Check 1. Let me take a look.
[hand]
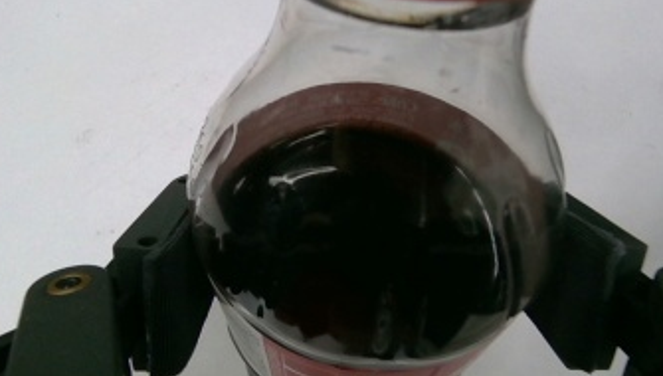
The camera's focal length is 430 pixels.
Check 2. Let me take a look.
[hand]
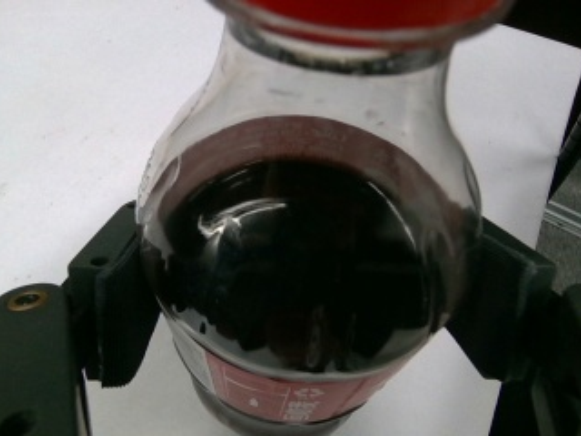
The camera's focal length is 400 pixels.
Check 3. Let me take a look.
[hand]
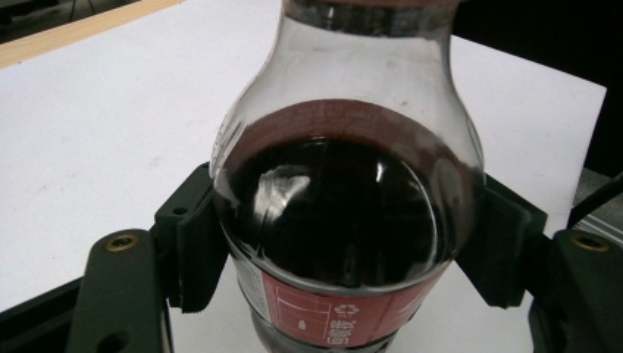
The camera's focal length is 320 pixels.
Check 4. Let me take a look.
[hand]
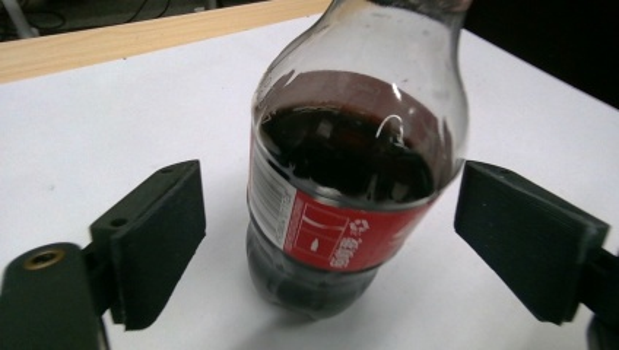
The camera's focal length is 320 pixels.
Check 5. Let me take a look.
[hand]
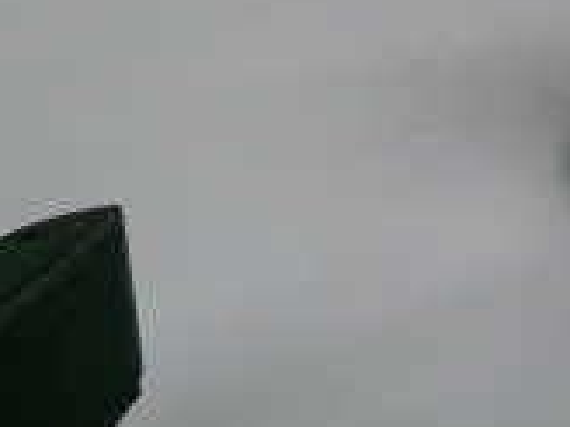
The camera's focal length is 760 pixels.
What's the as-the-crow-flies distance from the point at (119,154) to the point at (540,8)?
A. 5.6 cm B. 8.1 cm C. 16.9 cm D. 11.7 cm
C

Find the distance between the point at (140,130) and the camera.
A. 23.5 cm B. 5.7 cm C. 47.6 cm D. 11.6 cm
A

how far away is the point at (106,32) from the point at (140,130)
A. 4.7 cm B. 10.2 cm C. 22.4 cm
A

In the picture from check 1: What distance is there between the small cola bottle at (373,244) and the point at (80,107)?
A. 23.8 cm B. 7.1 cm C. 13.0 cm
A

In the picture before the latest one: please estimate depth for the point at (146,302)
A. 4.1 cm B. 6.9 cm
B

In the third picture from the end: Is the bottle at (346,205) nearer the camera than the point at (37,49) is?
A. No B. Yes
B

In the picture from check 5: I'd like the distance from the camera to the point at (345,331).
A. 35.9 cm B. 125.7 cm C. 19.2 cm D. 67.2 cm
C

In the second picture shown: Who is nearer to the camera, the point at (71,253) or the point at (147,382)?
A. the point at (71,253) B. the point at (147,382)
B

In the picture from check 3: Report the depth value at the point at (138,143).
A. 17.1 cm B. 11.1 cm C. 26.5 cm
C

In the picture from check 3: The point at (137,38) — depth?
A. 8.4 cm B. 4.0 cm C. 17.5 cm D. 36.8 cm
D

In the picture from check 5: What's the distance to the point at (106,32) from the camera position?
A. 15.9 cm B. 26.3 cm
B

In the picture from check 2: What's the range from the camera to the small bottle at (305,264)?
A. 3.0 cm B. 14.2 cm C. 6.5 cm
C

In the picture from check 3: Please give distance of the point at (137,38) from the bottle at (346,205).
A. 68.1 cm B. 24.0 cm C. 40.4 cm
C

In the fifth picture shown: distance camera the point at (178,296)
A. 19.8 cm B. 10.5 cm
A

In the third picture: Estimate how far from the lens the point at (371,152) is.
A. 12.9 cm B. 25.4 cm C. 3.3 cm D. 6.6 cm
D

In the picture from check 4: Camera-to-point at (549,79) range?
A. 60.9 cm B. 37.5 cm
B

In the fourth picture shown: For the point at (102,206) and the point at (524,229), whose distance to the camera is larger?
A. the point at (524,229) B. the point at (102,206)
B

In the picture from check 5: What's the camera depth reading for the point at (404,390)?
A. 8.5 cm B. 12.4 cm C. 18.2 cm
C

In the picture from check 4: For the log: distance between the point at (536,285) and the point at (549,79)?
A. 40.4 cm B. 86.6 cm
A

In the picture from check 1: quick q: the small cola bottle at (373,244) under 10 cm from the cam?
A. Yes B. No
A

